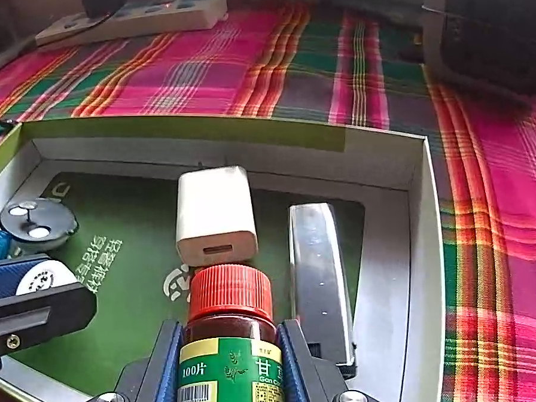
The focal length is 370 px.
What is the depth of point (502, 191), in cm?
16.6
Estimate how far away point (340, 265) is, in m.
0.139
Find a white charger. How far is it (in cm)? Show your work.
Location: (217, 212)
Opposite edges: (176, 221), (253, 211)
Span in pixels = √((253 − 176)² + (221 − 211)²) = 78 px
True span ≈ 3.2 cm
Distance from the camera = focal length × true span ÷ span in pixels = 370 × 3.2 ÷ 78 = 15.2 cm
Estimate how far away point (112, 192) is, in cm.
20.0
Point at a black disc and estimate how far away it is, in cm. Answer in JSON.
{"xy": [37, 221], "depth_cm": 17.1}
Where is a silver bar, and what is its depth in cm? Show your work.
Location: (319, 269)
Opposite edges: (292, 294), (346, 288)
Span in pixels = √((346 − 292)² + (294 − 288)²) = 54 px
True span ≈ 2.1 cm
Distance from the camera = focal length × true span ÷ span in pixels = 370 × 2.1 ÷ 54 = 14.4 cm
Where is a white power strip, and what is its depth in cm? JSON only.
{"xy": [133, 18], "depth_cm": 35.6}
